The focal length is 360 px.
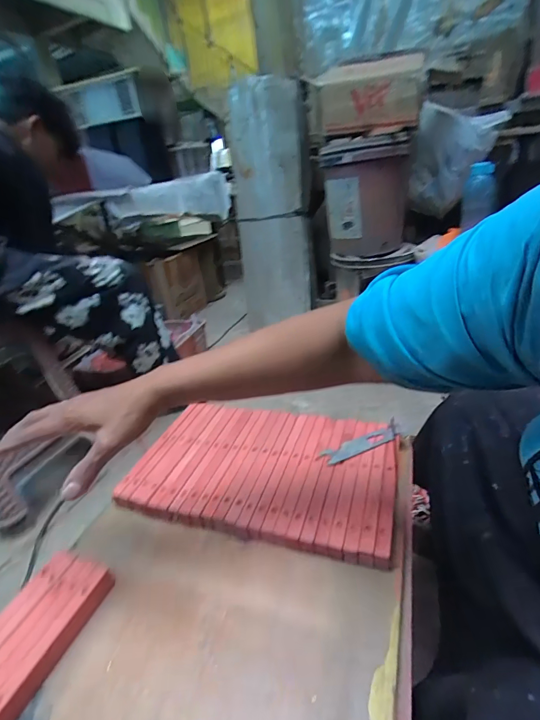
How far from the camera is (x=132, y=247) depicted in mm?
2327

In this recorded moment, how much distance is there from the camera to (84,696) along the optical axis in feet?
1.07

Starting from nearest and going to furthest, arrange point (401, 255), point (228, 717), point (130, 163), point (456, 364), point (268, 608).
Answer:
point (456, 364), point (228, 717), point (268, 608), point (401, 255), point (130, 163)

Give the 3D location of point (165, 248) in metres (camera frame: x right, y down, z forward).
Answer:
(-0.587, -0.622, 2.042)

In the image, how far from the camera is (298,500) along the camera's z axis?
1.493ft

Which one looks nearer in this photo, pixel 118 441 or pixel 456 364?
pixel 456 364

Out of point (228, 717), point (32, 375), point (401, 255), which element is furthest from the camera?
point (401, 255)

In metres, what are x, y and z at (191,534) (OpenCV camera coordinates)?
(-0.100, 0.222, 0.464)

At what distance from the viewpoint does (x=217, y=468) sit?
528mm

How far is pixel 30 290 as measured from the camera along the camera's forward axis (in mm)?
863

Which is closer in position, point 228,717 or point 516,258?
point 516,258

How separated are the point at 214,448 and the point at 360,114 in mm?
1261

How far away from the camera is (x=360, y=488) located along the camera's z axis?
1.515 feet

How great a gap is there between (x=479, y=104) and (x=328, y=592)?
185.1 cm

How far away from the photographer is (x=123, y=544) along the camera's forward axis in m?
0.46

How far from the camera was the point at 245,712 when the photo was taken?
0.30 meters

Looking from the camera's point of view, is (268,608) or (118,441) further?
(268,608)

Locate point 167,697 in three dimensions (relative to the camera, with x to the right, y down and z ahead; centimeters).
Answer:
(-9.0, 29.7, 32.1)

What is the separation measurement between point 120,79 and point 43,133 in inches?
30.29

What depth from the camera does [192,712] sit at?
12.19 inches

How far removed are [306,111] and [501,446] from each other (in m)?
1.50

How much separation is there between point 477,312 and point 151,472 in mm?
477

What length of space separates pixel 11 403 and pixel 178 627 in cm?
107.4
